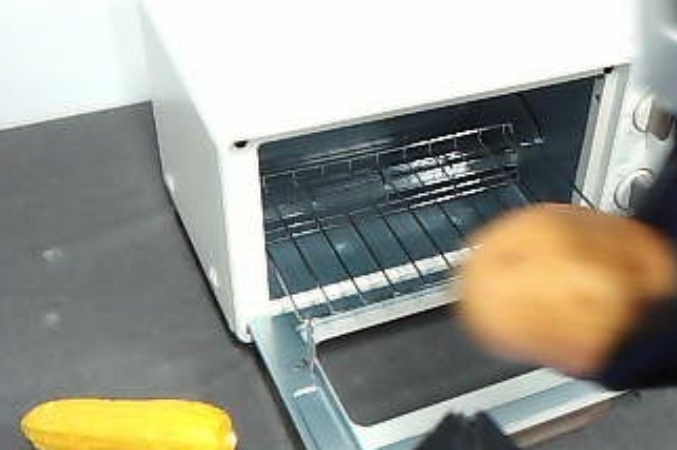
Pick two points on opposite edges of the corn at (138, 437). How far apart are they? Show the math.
Physical size ~ 13.0 cm
Opposite edges: (26, 437), (234, 437)
Apparent size = 234 - 26 = 208 px
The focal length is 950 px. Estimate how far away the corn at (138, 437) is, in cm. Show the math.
Distance from the camera = focal length * physical size / apparent size = 950 * 13.0 / 208 = 59.4 cm
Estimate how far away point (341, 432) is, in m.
0.606
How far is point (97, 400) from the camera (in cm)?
61.4
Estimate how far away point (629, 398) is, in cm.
69.6
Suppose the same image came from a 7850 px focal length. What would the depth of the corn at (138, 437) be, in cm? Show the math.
Distance from the camera = focal length * physical size / apparent size = 7850 * 13.0 / 208 = 490.6 cm
